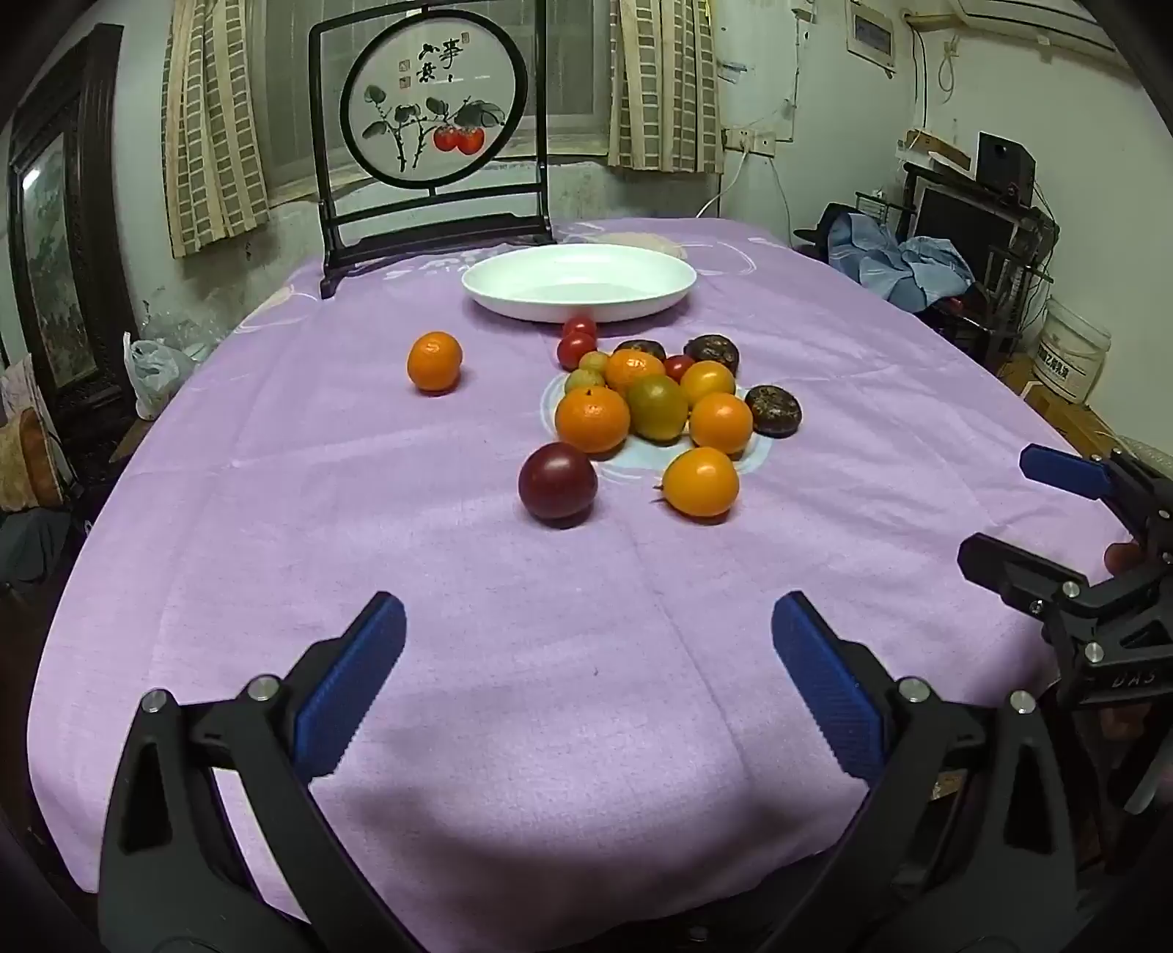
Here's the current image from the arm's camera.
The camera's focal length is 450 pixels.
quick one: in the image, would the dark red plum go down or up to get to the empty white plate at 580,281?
up

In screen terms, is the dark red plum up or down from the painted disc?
down

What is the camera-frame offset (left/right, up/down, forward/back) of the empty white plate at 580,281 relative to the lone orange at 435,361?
4.0in right, 5.8in up and 8.1in forward

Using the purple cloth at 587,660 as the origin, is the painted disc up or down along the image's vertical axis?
up

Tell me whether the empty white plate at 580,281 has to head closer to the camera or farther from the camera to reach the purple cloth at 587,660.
closer

